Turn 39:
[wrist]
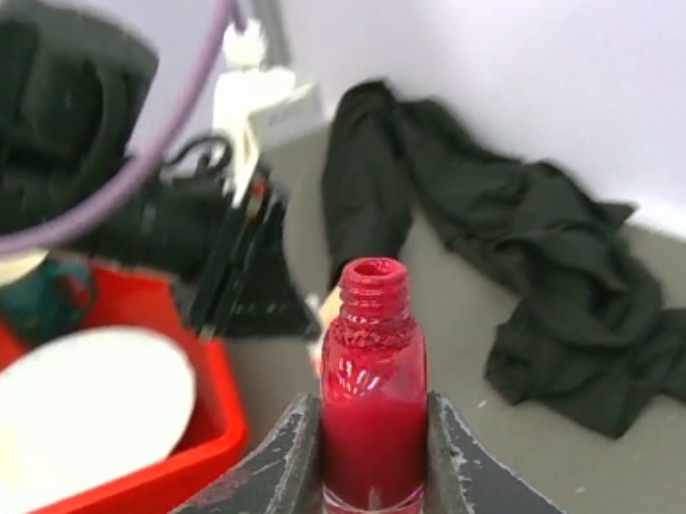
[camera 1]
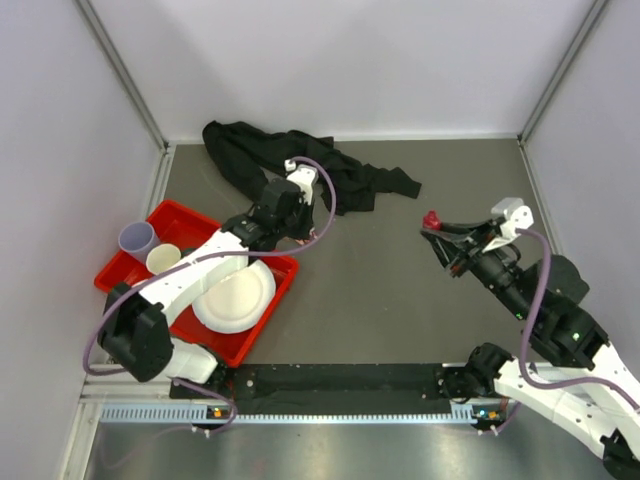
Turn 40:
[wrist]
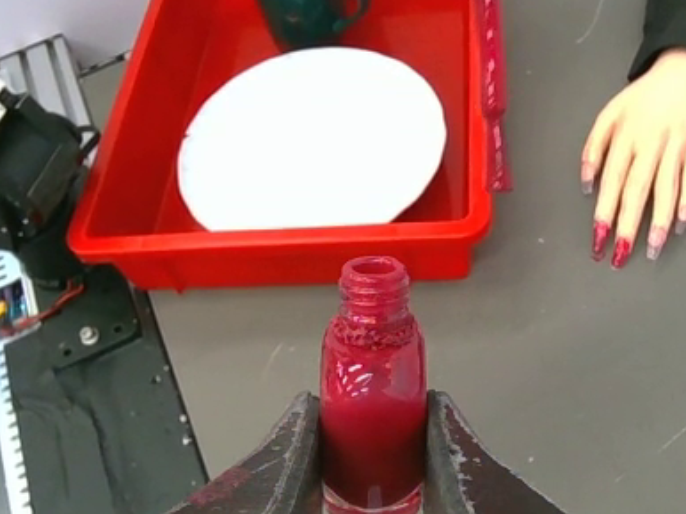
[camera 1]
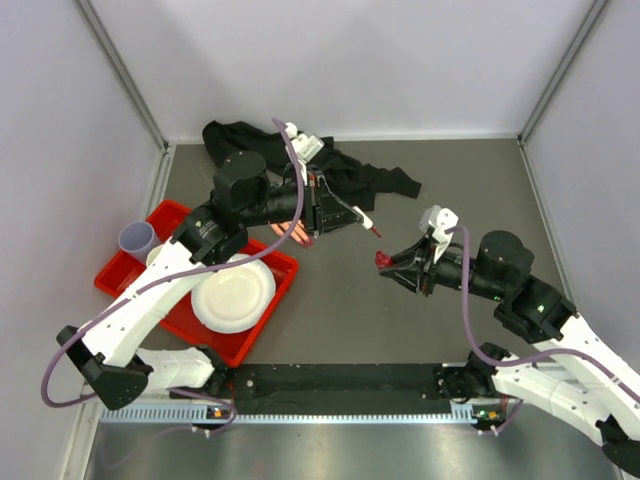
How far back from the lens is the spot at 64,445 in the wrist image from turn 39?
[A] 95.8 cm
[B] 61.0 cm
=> B
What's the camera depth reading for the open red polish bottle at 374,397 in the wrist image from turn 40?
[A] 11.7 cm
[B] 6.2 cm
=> A
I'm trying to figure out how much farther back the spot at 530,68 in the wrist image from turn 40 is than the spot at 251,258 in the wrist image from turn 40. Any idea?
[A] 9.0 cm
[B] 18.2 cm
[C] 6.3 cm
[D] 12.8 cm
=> D
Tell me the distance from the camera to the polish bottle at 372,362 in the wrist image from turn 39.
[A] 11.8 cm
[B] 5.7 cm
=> A
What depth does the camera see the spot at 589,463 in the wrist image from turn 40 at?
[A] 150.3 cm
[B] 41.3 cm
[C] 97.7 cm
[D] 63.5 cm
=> B
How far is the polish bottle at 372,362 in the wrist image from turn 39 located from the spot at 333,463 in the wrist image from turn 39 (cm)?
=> 2.1 cm
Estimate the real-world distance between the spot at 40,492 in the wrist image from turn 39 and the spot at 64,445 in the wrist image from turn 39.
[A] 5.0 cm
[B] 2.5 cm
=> A
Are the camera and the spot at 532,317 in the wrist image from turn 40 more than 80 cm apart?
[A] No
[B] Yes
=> A
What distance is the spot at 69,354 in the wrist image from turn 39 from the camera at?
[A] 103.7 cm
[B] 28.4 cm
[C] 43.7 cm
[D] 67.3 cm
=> D
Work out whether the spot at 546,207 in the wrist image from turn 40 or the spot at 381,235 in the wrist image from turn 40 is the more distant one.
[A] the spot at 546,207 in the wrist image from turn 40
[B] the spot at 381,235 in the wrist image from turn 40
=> A
